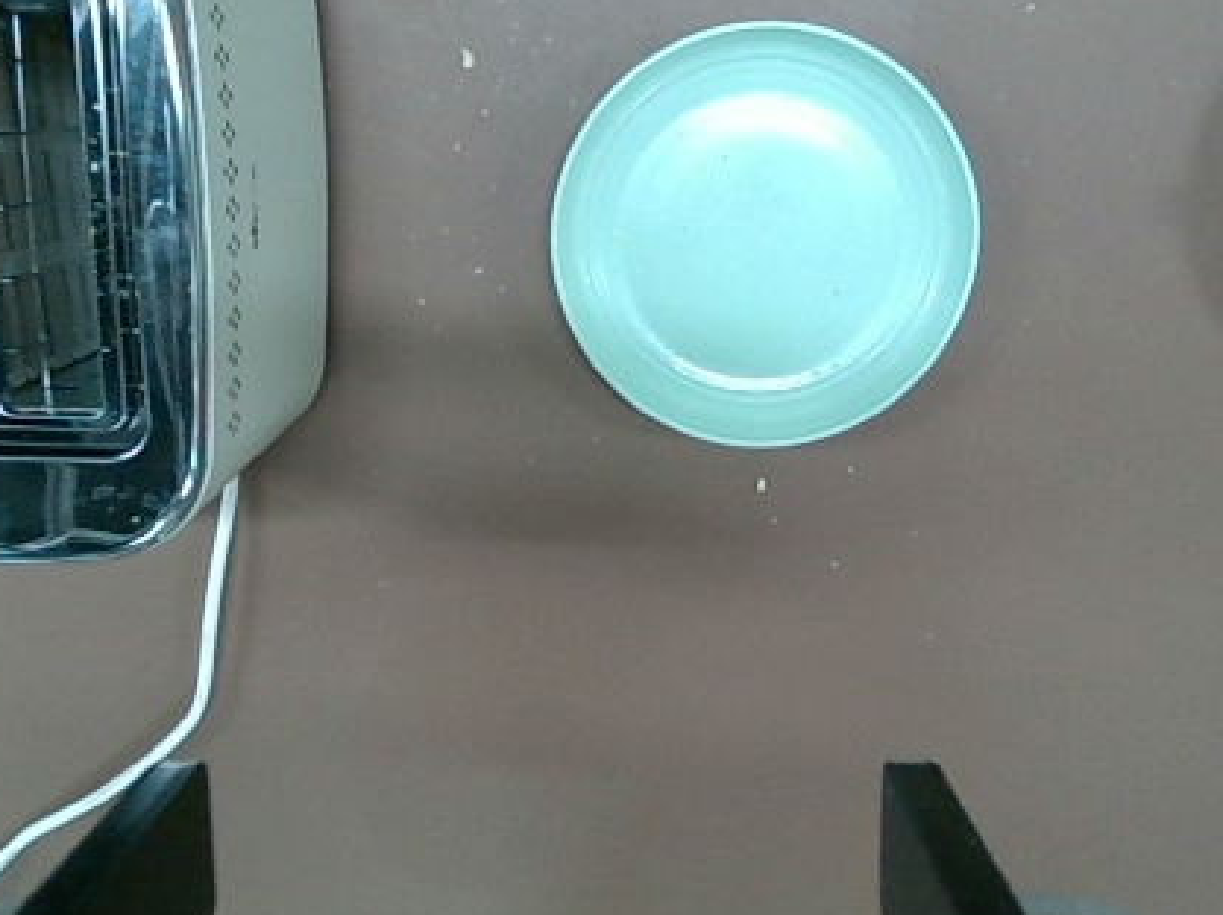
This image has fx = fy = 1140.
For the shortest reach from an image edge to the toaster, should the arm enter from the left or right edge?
left
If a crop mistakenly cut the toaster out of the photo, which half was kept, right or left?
right
